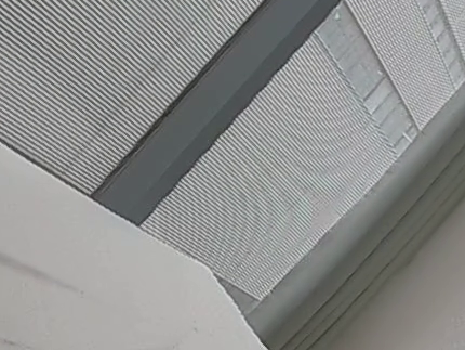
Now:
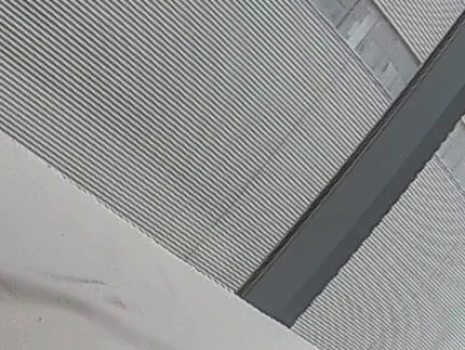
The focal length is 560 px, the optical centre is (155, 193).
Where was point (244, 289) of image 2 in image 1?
[102, 185]
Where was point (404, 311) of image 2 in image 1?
[254, 212]
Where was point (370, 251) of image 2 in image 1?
[219, 157]
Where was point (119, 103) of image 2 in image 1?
out of view
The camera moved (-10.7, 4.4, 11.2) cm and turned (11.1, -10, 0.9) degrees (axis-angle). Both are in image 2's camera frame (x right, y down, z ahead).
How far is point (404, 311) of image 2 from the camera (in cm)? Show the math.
In image 1: (254, 212)
Lens distortion: too large to triangulate
Depth ≈ 150.7 cm
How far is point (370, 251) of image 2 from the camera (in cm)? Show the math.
In image 1: (219, 157)
Lens distortion: too large to triangulate
Depth ≈ 140.0 cm
